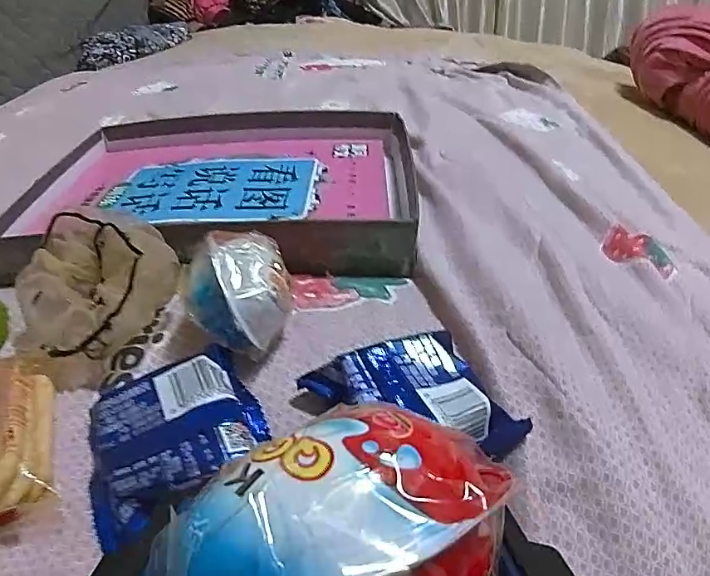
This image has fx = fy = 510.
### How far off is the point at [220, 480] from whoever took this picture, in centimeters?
7.9

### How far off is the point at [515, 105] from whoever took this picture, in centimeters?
60.3

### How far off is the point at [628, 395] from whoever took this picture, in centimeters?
20.1

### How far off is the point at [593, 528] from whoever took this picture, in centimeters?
14.8

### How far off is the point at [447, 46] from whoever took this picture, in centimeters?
113.5

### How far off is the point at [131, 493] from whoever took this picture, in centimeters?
14.3

